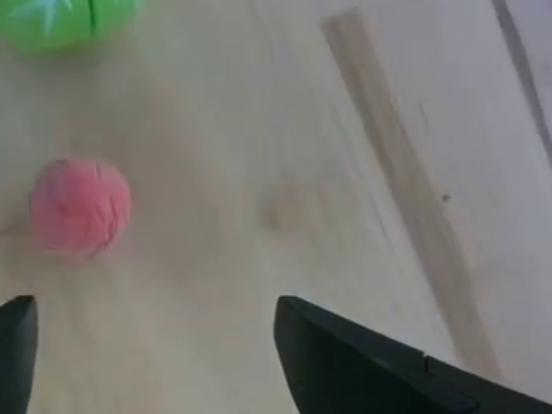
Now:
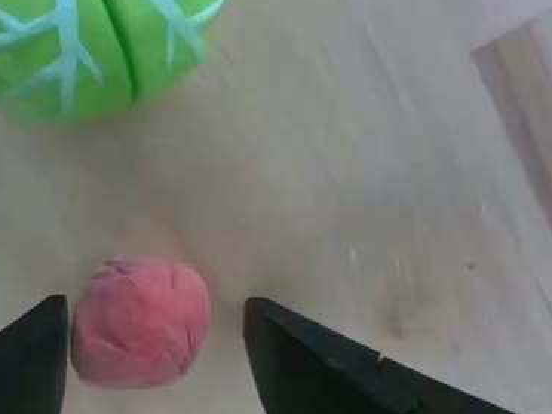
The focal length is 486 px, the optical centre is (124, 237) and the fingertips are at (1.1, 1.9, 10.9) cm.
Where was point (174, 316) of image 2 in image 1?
[102, 194]
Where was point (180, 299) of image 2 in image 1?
[105, 184]
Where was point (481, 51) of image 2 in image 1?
[325, 24]
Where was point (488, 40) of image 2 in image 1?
[330, 16]
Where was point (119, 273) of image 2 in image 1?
[62, 165]
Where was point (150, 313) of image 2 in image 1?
[85, 190]
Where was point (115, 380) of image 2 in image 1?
[61, 237]
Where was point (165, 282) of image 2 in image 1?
[94, 173]
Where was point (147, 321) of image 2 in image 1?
[83, 194]
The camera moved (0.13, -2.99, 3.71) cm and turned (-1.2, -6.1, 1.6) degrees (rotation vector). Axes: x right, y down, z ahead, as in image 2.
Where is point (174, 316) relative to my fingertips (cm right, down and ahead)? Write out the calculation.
Same point in image 1: (102, 194)
Lens distortion: small
Without the rotation = (102, 194) rotated by (1.2, 6.1, -1.6) degrees = (152, 184)
Shift in y = 184 − 316 = -132 px
Pixels from centre = 184 − 237 = -53 px
Depth = (focal length × move down − pixels from centre × move ahead) ÷ shift = (486 × (-2.99) − (-53) × 3.71) ÷ (-132) = (-1453.14 − (-196.63)) ÷ (-132) = -1256.51 ÷ (-132) = 9.5 cm
Right of the camera = (x − centre x) × depth ÷ focal length = (174 − 124) × 9.5 ÷ 486 = 1.0 cm
Down from the camera = (y − centre y) × depth ÷ focal length = (316 − 237) × 9.5 ÷ 486 = 1.5 cm
Offset = (right, down, depth) − fingertips = (1.0, 1.5, 9.5) − (1.1, 1.9, 10.9) = (-0.1, -0.4, -1.4) cm
Is that point where the fingertips would close? yes
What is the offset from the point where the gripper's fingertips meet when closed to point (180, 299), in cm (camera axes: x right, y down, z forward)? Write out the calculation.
Same point in image 1: (105, 184)
Lens distortion: small
Without the rotation = (105, 184) rotated by (1.2, 6.1, -1.6) degrees = (155, 173)
Shift in y = 173 − 299 = -126 px
Pixels from centre = 173 − 237 = -64 px
Depth = (focal length × move down − pixels from centre × move ahead) ÷ shift = (486 × (-2.99) − (-64) × 3.71) ÷ (-126) = (-1453.14 − (-237.44)) ÷ (-126) = -1215.7 ÷ (-126) = 9.6 cm
Right of the camera = (x − centre x) × depth ÷ focal length = (180 − 124) × 9.6 ÷ 486 = 1.1 cm
Down from the camera = (y − centre y) × depth ÷ focal length = (299 − 237) × 9.6 ÷ 486 = 1.2 cm
Offset = (right, down, depth) − fingertips = (1.1, 1.2, 9.6) − (1.1, 1.9, 10.9) = (0.0, -0.7, -1.3) cm
Is that point where the fingertips would close? maybe
